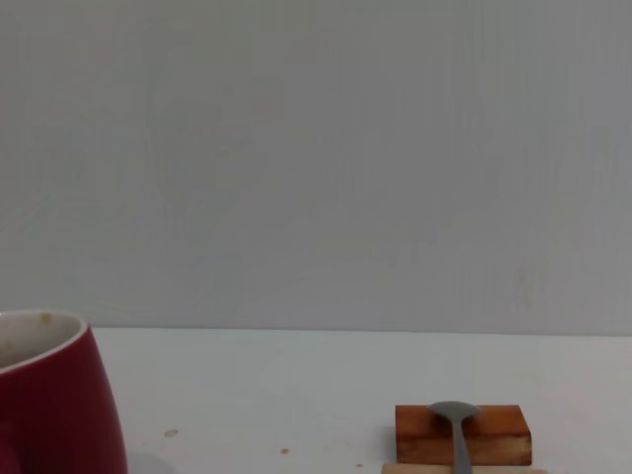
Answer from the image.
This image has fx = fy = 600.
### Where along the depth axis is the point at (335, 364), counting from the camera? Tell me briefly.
40 centimeters, roughly.

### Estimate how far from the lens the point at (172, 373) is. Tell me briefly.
Estimated at 40 centimeters.

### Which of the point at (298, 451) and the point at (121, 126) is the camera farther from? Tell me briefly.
That would be the point at (121, 126).

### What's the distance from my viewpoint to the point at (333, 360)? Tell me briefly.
Estimated at 40 centimeters.

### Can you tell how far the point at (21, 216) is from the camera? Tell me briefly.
50 centimeters, roughly.

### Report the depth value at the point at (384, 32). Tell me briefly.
The camera is 40 centimeters from the point at (384, 32).

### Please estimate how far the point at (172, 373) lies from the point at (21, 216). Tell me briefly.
I get 21 centimeters.

